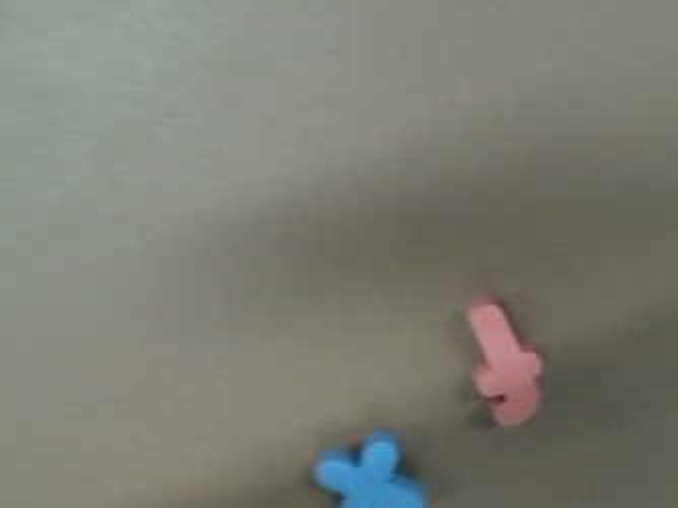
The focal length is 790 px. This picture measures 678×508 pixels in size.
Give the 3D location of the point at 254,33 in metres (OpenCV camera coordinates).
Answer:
(-0.020, -0.052, 0.195)

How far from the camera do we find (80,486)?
0.695 ft

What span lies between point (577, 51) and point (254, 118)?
0.264 ft

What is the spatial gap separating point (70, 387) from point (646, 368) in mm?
155

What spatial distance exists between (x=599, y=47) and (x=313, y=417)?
0.118 m

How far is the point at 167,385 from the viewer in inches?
8.18

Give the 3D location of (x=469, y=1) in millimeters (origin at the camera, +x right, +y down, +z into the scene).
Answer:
(31, -60, 194)

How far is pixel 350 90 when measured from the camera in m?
0.197

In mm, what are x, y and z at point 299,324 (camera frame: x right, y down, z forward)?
(-10, 19, 206)

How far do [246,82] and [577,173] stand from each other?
0.085 m

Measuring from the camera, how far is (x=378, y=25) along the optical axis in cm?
19.5

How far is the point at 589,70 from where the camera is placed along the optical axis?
0.197 meters

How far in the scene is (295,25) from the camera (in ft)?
0.637

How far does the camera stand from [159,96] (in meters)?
0.196

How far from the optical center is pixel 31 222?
201 millimetres

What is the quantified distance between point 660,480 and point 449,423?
0.063 meters

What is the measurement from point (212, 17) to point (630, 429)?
0.502 ft

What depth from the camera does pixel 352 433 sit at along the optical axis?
0.691ft
